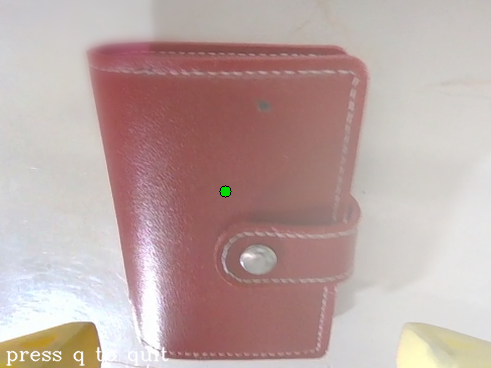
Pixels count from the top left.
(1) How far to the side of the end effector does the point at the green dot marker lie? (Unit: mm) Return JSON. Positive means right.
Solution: {"right_mm": -6}
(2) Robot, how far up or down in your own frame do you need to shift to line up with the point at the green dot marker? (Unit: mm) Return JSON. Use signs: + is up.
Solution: {"up_mm": 28}
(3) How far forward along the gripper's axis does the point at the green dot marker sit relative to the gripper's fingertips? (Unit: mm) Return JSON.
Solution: {"estimate_mm": 26}
